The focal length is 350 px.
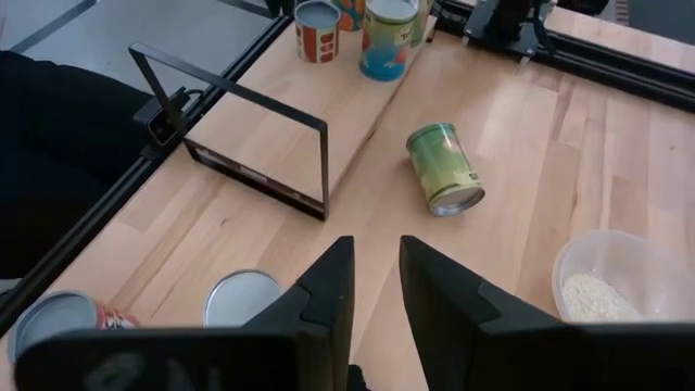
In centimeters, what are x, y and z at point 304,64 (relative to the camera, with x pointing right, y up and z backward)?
(-5.9, 18.9, -50.8)

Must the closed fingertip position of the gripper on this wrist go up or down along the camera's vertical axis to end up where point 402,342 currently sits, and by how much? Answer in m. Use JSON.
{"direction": "down", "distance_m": 0.137}

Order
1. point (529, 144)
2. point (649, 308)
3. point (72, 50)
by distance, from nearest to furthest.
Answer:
point (649, 308), point (529, 144), point (72, 50)

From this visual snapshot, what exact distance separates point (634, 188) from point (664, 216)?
0.160 feet

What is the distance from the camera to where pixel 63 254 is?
39.4 cm

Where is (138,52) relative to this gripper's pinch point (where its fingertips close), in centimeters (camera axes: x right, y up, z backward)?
(-19.7, 14.7, -20.5)

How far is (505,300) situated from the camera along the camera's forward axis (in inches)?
2.58

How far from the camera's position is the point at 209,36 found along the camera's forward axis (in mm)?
1790

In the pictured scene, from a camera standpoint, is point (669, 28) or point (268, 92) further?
point (669, 28)

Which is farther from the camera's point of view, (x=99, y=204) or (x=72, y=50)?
(x=72, y=50)

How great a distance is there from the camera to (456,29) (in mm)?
624

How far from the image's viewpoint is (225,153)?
1.385 feet

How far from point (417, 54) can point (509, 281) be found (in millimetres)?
397

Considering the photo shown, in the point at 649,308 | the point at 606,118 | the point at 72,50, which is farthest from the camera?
the point at 72,50

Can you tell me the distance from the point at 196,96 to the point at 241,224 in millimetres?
216

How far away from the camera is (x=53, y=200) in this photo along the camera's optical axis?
0.515 meters

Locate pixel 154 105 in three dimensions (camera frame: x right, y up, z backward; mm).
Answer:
(-238, 111, -436)

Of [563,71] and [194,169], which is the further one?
[563,71]

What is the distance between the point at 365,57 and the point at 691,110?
0.540 m

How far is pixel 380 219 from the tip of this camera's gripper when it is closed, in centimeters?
33.3

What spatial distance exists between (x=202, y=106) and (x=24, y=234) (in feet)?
1.053

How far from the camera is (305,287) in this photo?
70 millimetres

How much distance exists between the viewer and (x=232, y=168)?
437 mm

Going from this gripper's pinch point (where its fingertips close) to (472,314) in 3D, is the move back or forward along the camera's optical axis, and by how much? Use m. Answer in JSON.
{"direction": "back", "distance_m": 0.048}

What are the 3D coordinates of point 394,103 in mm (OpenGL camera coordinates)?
(75, 140, -540)

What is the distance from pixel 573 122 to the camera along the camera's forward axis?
542 millimetres

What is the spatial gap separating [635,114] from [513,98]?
0.199m
